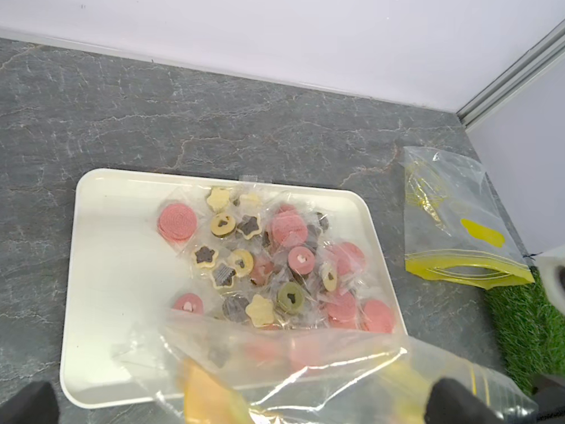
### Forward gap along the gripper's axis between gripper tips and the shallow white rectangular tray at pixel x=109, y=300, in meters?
0.232

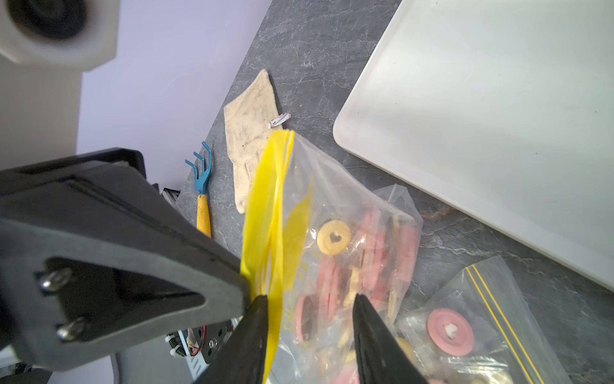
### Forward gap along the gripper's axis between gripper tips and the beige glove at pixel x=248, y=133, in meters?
0.344

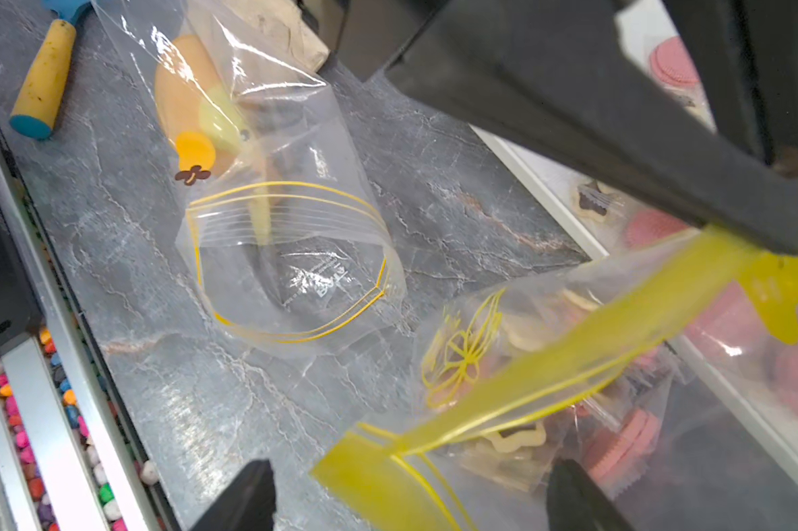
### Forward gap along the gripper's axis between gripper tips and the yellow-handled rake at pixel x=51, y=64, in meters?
0.309

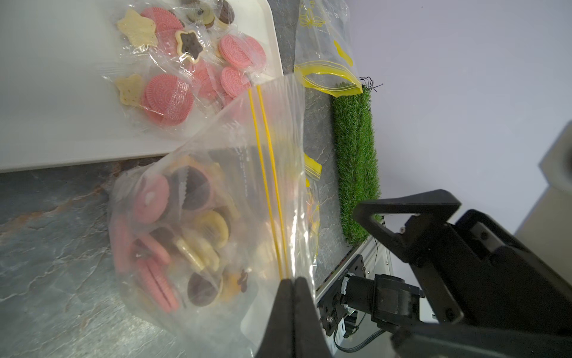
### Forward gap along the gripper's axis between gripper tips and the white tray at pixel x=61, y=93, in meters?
0.111

